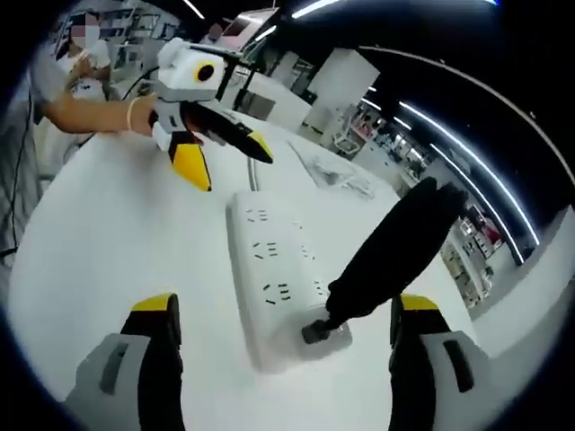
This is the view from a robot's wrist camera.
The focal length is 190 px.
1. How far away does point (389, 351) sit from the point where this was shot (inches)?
7.3 inches
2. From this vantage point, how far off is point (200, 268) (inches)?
6.5 inches
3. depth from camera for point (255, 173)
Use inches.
13.0 inches
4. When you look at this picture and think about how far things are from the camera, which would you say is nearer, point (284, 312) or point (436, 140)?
point (284, 312)
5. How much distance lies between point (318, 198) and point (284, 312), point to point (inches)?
10.6 inches
